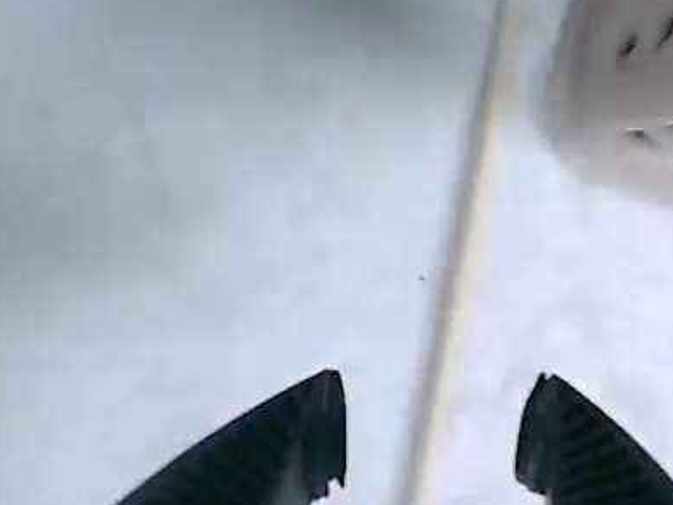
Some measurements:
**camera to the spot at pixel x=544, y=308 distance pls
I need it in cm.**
About 20.8 centimeters.

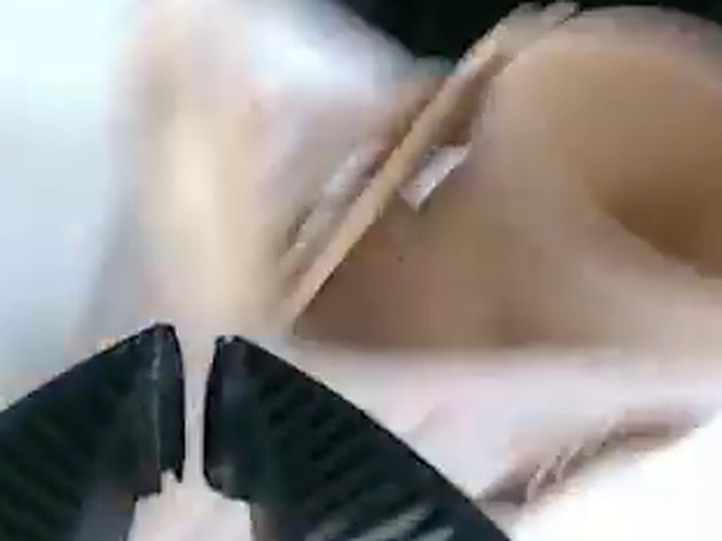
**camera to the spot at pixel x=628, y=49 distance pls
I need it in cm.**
About 22.8 centimeters.

